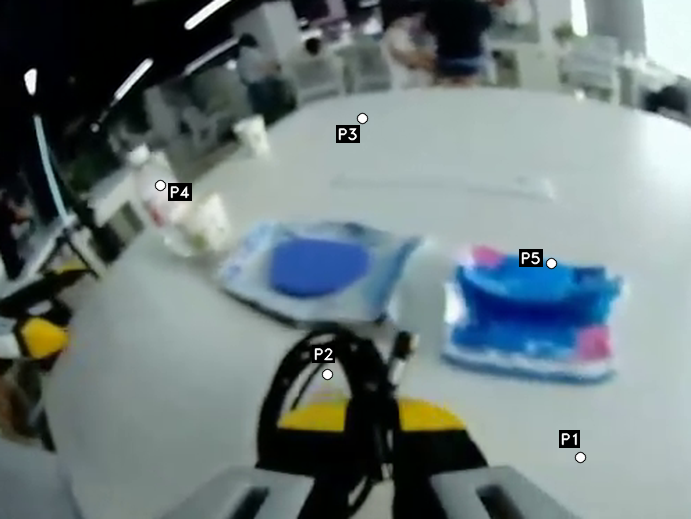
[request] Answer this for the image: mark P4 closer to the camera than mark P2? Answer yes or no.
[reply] No.
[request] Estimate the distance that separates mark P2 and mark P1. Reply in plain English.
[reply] I'd say 18.9 centimetres.
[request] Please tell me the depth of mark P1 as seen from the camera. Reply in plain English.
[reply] Approximately 10.5 centimetres.
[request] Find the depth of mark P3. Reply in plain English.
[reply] 64.8 centimetres or so.
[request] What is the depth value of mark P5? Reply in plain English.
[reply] 21.2 centimetres.
